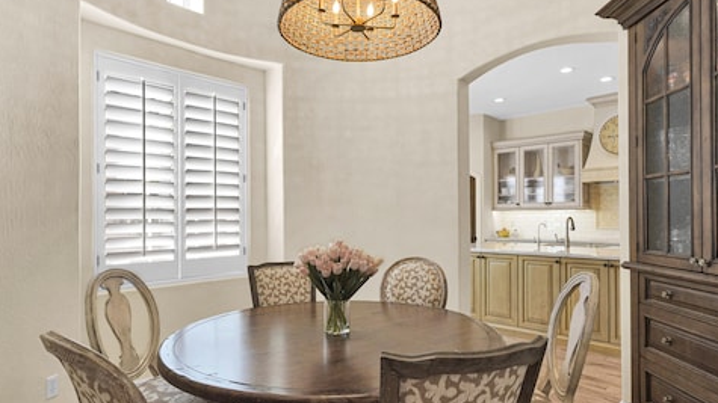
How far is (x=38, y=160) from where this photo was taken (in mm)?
2491

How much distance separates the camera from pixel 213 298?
362 centimetres

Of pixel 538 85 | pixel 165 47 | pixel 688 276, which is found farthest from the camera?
pixel 538 85

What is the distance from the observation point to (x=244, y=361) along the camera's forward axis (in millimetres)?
1633

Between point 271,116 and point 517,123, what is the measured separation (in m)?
4.21

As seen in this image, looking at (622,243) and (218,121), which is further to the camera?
(218,121)

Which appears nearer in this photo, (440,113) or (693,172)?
(693,172)

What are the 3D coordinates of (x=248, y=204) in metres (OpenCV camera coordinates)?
(-0.91, 0.03, 3.87)

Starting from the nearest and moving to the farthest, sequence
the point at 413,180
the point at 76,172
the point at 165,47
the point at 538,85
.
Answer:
the point at 76,172 < the point at 165,47 < the point at 413,180 < the point at 538,85

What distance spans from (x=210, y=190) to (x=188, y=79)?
837 mm

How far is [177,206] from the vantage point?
3413 millimetres

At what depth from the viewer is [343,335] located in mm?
1979

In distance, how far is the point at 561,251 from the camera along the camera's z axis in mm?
5341

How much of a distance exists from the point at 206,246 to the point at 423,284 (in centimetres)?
168

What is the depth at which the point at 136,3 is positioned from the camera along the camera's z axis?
309 centimetres

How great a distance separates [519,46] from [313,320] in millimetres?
2506

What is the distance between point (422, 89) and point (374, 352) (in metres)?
2.74

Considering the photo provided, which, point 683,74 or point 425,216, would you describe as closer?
point 683,74

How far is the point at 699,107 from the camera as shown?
2.30 meters

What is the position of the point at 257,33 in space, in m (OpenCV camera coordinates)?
(-0.80, -1.31, 3.76)

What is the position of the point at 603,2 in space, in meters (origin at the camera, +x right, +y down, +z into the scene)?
(1.54, -1.25, 3.06)

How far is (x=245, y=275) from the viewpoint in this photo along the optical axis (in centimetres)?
380

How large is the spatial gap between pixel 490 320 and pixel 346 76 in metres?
3.23
